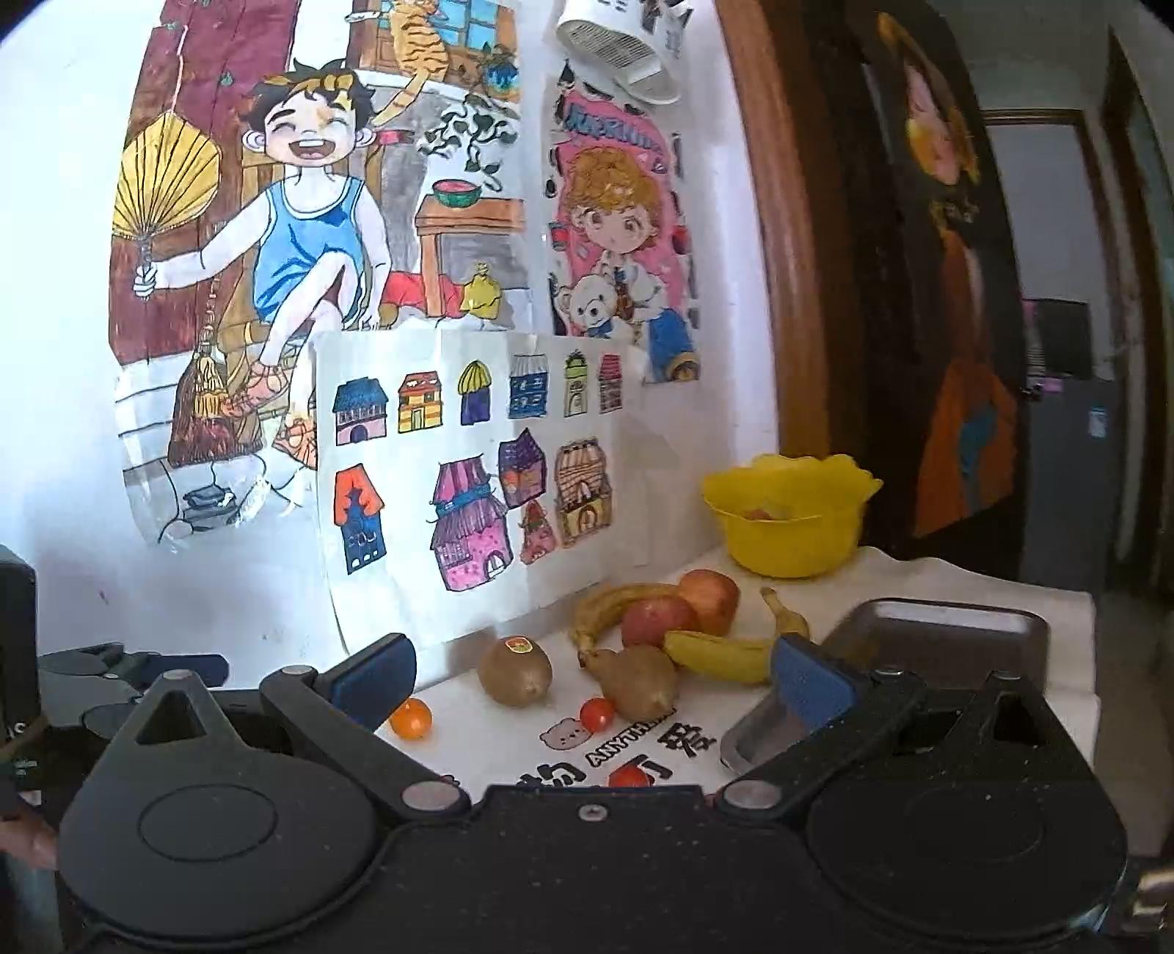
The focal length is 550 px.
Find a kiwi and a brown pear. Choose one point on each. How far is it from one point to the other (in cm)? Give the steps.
Kiwi: pixel (514, 670), depth ≈ 40.5 cm
Brown pear: pixel (640, 681), depth ≈ 37.7 cm
Offset in the image plane ≈ 9.4 cm
Depth offset = 40.5 − 37.7 = 2.8 cm
Distance = √(offset in the image plane² + depth offset²) = √(9.4² + 2.8²) = 9.8 cm
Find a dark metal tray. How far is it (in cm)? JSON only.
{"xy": [947, 646], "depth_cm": 40.2}
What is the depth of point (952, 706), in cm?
7.3
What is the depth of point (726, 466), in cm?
76.7
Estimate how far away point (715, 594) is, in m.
0.478
